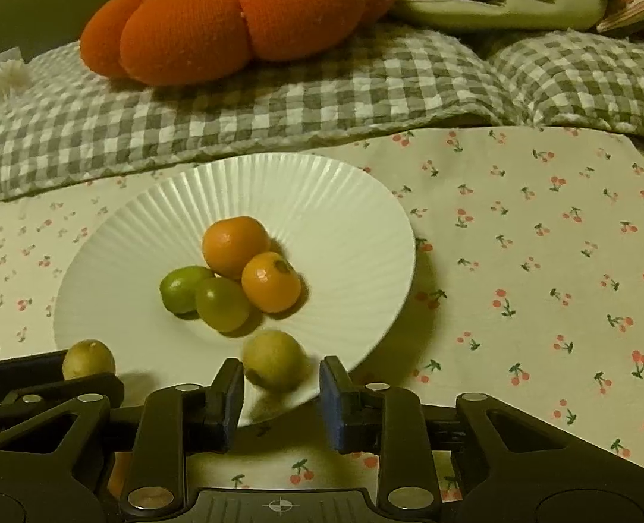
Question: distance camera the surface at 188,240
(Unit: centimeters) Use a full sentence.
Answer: Relative to the camera, the surface at 188,240 sits at a depth of 29.3 centimeters.

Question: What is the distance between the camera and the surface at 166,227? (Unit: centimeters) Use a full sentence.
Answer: From the viewpoint of this photo, the surface at 166,227 is 29.4 centimeters away.

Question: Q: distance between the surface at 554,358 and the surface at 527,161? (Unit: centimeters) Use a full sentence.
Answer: The estimated distance from the surface at 527,161 to the surface at 554,358 is 17.2 centimeters.

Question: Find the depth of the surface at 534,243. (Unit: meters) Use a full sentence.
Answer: The z-distance from the camera to the surface at 534,243 is 0.267 meters.

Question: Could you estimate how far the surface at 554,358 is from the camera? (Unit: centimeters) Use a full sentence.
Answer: The surface at 554,358 sits 20.8 centimeters from the camera.

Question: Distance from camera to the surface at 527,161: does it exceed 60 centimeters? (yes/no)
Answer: No.

